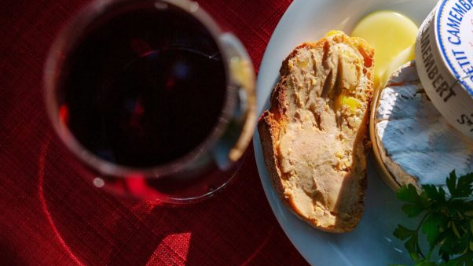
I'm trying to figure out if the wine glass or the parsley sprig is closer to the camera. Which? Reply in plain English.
The wine glass, I think.
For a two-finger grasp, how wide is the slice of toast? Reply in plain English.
56 millimeters, roughly.
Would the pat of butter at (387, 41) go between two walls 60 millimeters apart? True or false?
True
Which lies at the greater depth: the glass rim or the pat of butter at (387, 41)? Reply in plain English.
the pat of butter
